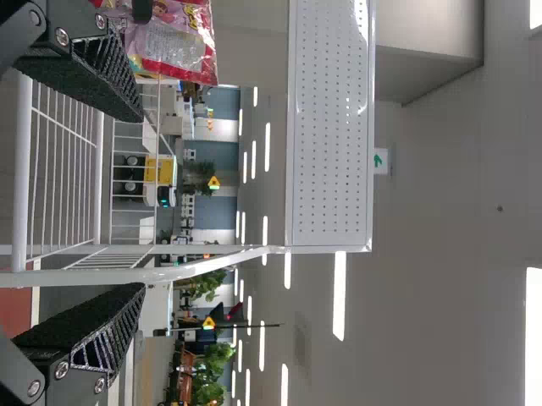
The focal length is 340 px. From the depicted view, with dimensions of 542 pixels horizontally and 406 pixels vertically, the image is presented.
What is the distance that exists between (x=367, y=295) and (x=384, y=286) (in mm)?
333

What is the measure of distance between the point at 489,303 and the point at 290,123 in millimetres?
1833

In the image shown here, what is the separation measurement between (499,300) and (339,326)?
228.7cm

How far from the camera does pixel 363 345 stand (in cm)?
328.4

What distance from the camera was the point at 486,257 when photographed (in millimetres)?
1892

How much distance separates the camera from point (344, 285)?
371.8 cm

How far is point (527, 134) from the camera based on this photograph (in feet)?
5.480

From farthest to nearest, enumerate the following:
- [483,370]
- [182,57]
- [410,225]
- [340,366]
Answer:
1. [340,366]
2. [410,225]
3. [483,370]
4. [182,57]

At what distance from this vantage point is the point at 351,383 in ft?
11.595

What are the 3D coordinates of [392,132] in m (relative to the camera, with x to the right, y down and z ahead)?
(0.996, -0.584, 2.819)

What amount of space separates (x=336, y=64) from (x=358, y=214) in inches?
12.47

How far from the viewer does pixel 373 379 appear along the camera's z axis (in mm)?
3100

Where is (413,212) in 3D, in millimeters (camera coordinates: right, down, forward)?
(1064, 90, 2552)

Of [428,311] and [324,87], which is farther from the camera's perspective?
[428,311]

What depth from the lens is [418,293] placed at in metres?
2.478

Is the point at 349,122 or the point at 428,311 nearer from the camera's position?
the point at 349,122

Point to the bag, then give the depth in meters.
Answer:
(178,42), 0.560 meters

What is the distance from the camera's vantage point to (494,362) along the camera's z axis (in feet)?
5.971
